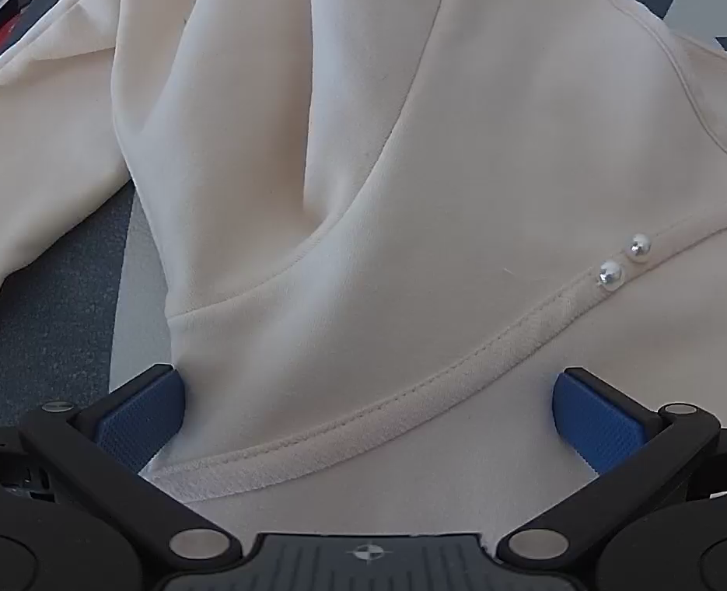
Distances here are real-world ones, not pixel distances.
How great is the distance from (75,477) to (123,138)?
134 mm

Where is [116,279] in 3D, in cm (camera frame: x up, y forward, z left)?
(0.4, 18.3, 8.3)

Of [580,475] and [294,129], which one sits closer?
[580,475]

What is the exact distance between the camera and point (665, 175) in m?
0.173

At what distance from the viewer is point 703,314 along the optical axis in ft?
0.521

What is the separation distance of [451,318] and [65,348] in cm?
12.2

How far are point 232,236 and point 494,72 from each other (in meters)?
0.099

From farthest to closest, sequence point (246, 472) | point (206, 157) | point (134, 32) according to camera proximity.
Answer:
point (134, 32) → point (206, 157) → point (246, 472)

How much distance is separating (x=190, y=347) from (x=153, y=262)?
49 millimetres

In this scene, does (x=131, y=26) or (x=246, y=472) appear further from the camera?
(x=131, y=26)

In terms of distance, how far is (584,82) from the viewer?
184 mm

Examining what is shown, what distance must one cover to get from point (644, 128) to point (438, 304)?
99 mm

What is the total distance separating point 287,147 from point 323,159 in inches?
0.55

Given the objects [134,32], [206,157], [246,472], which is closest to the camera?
[246,472]

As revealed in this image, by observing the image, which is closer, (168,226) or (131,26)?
(168,226)

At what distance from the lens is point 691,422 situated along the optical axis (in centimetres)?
8.8

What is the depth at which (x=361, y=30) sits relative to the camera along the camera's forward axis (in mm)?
167

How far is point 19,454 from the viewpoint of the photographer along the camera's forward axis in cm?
8.3

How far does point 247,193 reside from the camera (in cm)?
16.4

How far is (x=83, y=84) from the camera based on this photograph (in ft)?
0.763

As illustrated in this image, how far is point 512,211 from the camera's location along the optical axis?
0.165 metres

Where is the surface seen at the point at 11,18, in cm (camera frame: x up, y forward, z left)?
(17.1, 28.9, 22.7)

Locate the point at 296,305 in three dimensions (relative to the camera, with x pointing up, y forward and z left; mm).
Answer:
(-3, 153, 18)
